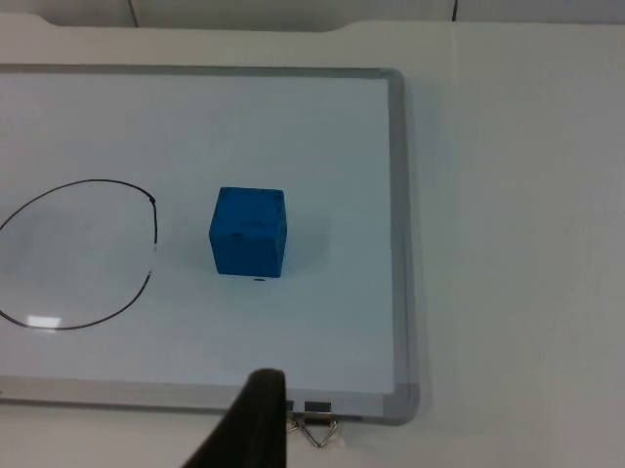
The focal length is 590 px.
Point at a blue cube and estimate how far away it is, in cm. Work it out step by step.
Location: (248, 226)
Edge pixels: (245, 274), (250, 188)
Apparent span = sqrt((250 - 245)**2 + (274 - 188)**2) = 86 px
Real span ~ 6.7 cm
Distance = focal length * real span / apparent span = 590 * 6.7 / 86 = 46.0 cm
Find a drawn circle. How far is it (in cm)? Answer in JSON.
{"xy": [79, 246], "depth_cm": 49.1}
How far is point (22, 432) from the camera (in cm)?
39.8
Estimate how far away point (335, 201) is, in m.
0.512
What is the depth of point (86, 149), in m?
0.568
